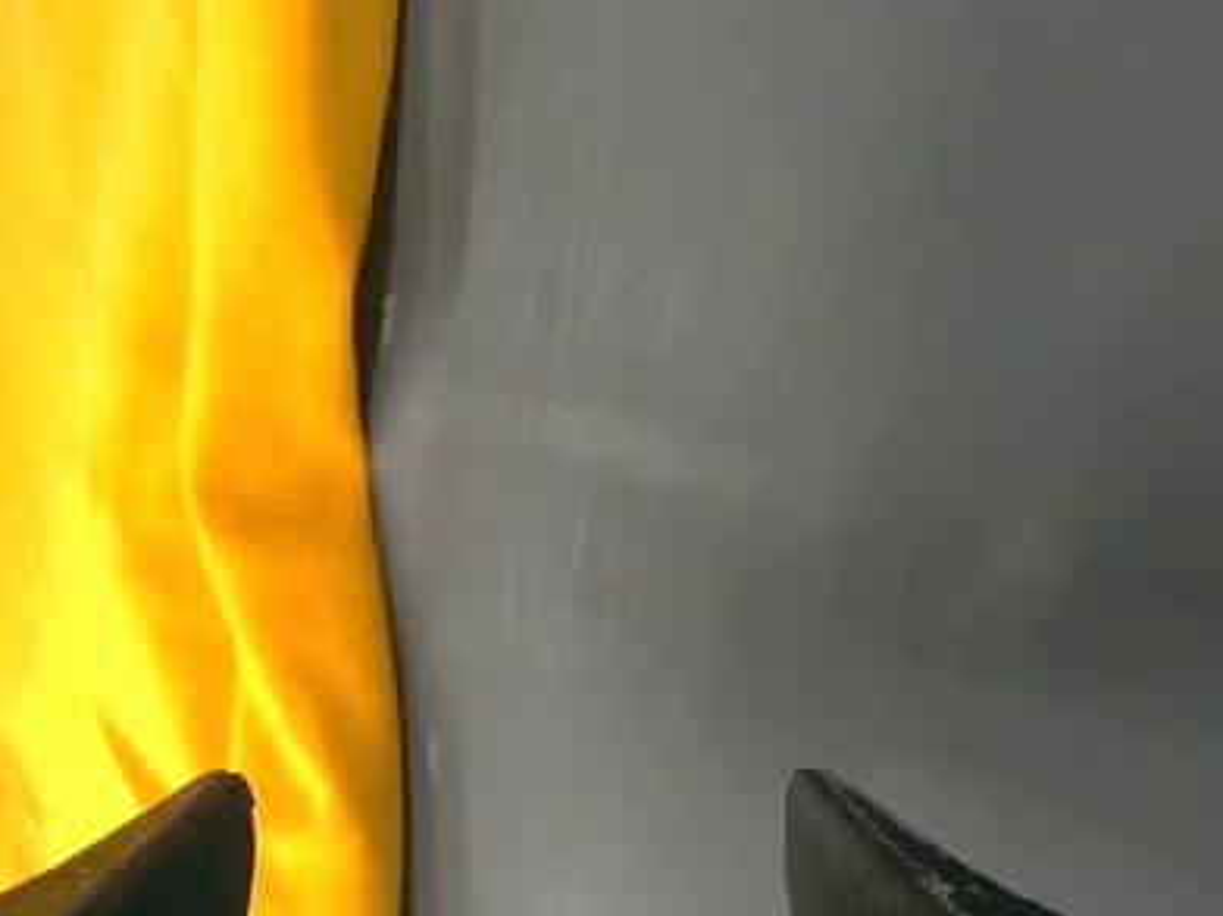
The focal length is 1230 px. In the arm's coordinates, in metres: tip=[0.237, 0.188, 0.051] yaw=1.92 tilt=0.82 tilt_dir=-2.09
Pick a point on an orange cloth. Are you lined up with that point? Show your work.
Orange cloth: pixel (92, 85)
Spot straight below the gripper: (666, 708)
Offset right in the picture: about -0.103 m
Offset up in the picture: about 0.089 m
Picture right, in the arm's axes = (cos(yaw), sin(yaw)) = (cos(1.92), sin(1.92)) = (-0.342, 0.940)
Picture up, in the arm's axes = (-sin(yaw), cos(yaw)) = (-0.940, -0.342)
Move = offset right * picture right + offset up * picture up = -0.103 * (-0.342, 0.940) + 0.089 * (-0.940, -0.342) = (-0.048, -0.127) m
New position = tip + move = (0.237, 0.188) + (-0.048, -0.127) = (0.189, 0.061) m
Length of the move = sqrt((-0.048)^2 + (-0.127)^2) = 0.136 m
Lined up (within 0.02 m)? 0.136 >= 0.02, so no
